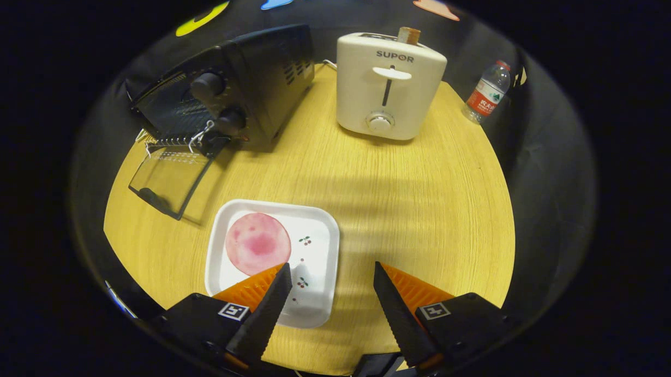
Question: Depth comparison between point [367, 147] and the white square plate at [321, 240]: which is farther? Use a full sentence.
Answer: Of the pair point [367, 147] and the white square plate at [321, 240], the one farther out is point [367, 147].

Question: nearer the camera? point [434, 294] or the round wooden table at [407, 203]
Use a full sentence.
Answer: Between point [434, 294] and the round wooden table at [407, 203], the one more in the foreground is point [434, 294].

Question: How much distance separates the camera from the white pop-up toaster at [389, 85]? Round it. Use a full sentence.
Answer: From the viewpoint of this photo, the white pop-up toaster at [389, 85] is 17 cm away.

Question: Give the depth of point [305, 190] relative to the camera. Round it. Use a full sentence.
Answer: The camera is separated from point [305, 190] by 20 cm.

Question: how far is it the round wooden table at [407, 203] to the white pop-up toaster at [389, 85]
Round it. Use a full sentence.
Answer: distance from the round wooden table at [407, 203] to the white pop-up toaster at [389, 85] is roughly 16 cm

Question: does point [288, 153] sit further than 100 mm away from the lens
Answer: yes

